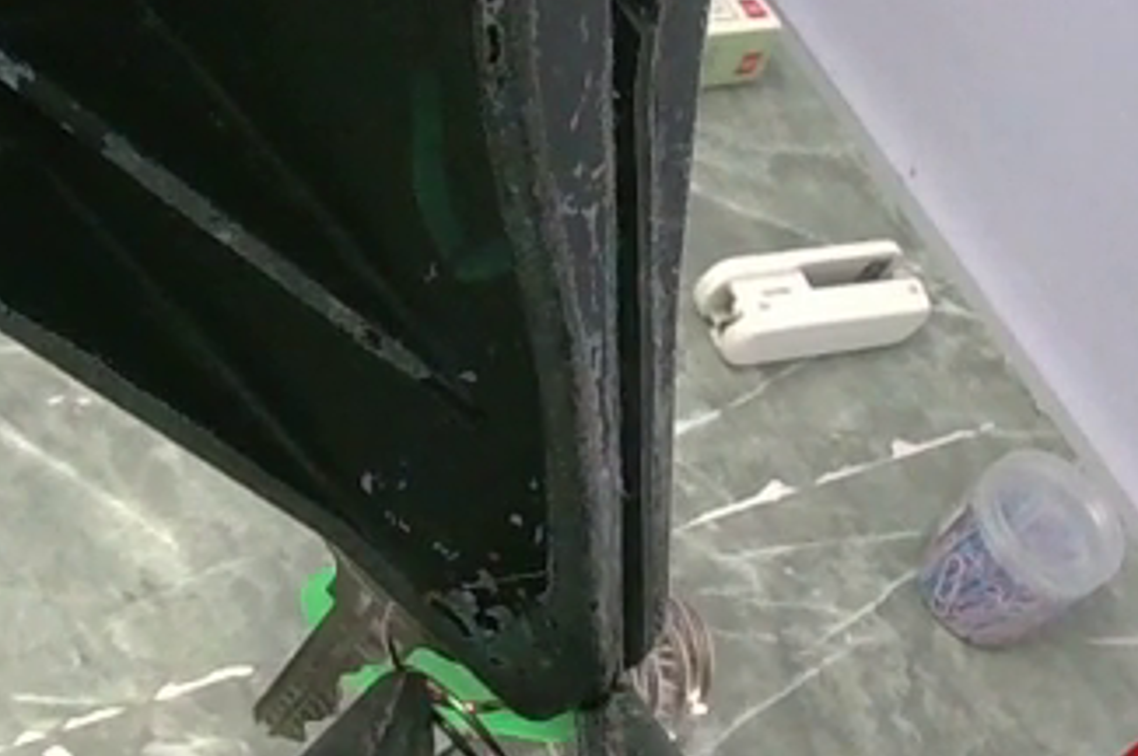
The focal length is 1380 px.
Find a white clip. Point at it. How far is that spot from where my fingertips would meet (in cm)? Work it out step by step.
Where the fingertips would meet: pixel (529, 692), depth ≈ 14.9 cm
White clip: pixel (793, 302), depth ≈ 56.0 cm
Forward = object depth − fingertip depth = 56.0 − 14.9 = 41.1 cm
Right of the fingertips ≈ 9.8 cm
Down from the fingertips ≈ -11.2 cm
Total distance = √(forward² + right² + down²) = √(41.1² + 9.8² + (-11.2)²) = 43.7 cm
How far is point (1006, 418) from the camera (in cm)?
61.3
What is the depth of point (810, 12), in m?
0.715
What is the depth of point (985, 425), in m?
0.605
